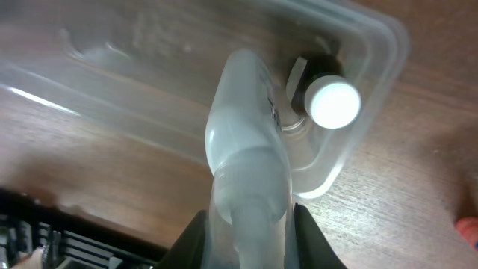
Would the white bottle cap at (332, 96) turn out narrow enough for fingers spreading to 6 centimetres? Yes or no?
Yes
to bring the white bottle cap at (332, 96) to the container at (120, 59), closer to camera or farther from camera?
farther
Pretend the robot grabs the container at (120, 59) and brings it to the white bottle cap at (332, 96). Does the gripper carry it left or right in the frame?
right
